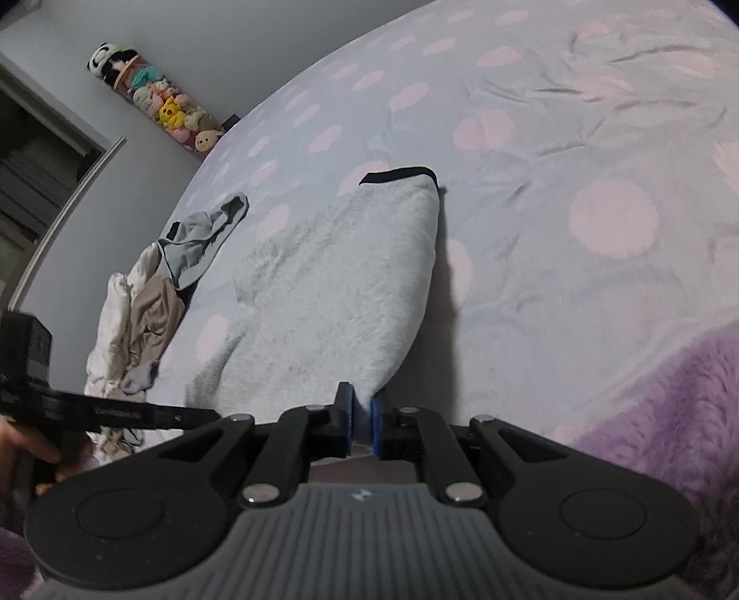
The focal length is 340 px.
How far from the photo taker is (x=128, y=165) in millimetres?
1428

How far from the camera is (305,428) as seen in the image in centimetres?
8.5

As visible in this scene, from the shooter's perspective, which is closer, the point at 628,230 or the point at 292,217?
the point at 628,230

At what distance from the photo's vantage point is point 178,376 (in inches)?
14.86

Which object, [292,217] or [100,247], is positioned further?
[100,247]

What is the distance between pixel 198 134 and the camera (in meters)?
1.691

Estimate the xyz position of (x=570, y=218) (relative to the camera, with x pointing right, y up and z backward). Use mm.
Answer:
(139, 69, -204)

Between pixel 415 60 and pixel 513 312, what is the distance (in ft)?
1.491

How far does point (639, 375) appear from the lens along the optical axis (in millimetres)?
140

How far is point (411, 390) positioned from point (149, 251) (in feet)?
1.587

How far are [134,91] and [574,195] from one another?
2.239 m

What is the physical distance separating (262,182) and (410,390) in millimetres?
422

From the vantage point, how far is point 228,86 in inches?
60.07

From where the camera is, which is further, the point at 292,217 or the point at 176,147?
the point at 176,147

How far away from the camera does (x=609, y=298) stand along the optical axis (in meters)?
0.171

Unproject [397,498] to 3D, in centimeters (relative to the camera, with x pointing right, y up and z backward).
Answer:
(0.5, -3.2, -5.6)

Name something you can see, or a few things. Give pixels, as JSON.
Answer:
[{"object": "purple fluffy blanket", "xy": [670, 416]}]

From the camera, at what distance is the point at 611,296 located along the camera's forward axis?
17.0cm
